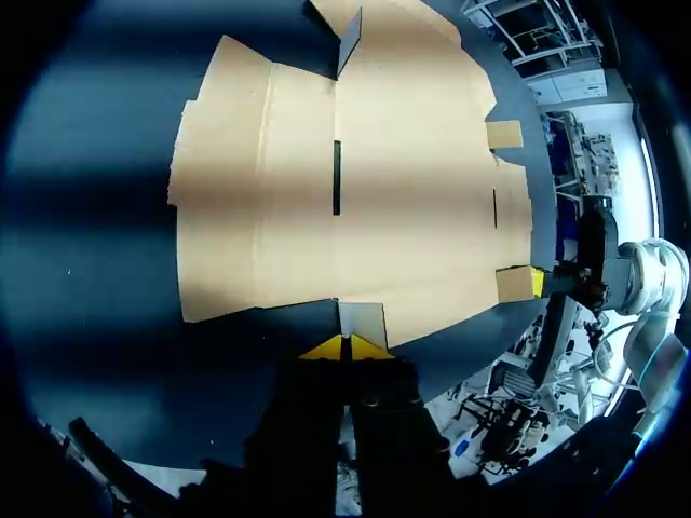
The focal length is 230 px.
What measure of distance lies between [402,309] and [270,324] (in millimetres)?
86

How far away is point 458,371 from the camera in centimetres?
20.3

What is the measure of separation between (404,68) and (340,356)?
0.694 ft

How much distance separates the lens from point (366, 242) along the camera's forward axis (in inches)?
5.23

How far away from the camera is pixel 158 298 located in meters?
0.081

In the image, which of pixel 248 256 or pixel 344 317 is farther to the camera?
pixel 344 317

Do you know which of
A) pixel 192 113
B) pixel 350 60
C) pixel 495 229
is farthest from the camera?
pixel 495 229

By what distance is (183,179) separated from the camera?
0.084 m

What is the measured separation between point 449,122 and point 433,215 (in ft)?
0.316

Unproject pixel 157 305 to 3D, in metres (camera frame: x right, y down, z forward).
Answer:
(-0.093, 0.026, 0.081)

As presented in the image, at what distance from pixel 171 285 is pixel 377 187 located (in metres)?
0.127

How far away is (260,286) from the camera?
0.106 m

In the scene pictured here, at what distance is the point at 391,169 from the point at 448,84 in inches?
5.67

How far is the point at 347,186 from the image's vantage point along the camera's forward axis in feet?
0.410

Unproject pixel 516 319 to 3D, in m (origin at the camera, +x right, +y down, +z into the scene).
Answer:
(0.272, 0.108, 0.282)

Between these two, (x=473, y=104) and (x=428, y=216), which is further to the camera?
(x=473, y=104)

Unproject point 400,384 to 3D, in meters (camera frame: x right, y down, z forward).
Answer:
(0.019, 0.047, 0.071)

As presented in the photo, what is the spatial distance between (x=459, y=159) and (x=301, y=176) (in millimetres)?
146

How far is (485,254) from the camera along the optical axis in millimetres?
200

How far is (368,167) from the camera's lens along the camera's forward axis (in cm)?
13.1

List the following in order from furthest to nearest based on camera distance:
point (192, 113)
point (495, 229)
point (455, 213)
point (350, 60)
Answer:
point (495, 229) → point (455, 213) → point (350, 60) → point (192, 113)

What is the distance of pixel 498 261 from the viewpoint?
0.217 metres
